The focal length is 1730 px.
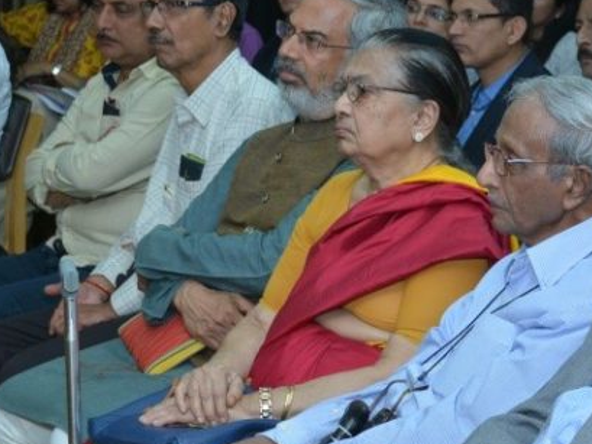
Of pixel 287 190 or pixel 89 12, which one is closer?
pixel 287 190

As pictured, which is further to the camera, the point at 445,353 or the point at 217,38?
the point at 217,38

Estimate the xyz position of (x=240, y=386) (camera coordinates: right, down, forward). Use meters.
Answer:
(-0.10, 0.30, 3.11)

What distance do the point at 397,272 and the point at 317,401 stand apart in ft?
0.87

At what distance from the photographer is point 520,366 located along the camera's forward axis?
103 inches

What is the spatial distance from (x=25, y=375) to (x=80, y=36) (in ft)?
9.00

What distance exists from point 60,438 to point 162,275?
0.45 m

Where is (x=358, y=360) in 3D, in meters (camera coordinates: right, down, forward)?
(0.11, 0.25, 3.06)

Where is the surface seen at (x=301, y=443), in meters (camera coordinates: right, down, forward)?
(0.01, 0.36, 2.80)

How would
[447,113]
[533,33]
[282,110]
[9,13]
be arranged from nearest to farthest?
[447,113] < [282,110] < [533,33] < [9,13]

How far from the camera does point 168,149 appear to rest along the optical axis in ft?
13.5

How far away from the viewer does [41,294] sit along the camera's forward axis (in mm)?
4181

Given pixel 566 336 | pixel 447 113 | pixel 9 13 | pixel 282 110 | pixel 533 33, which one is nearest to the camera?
pixel 566 336

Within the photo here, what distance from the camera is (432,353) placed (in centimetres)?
281

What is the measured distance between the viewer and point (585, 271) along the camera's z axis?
8.75 feet

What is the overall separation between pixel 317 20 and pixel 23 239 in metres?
1.78

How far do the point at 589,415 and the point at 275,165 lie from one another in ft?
4.68

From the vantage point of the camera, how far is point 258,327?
3.38 m

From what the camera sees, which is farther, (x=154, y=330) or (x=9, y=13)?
(x=9, y=13)

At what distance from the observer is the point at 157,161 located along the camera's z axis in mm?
4156

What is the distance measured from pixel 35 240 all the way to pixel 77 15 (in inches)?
36.9

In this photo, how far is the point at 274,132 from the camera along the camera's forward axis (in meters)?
3.72

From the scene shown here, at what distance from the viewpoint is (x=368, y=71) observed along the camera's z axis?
3.17m
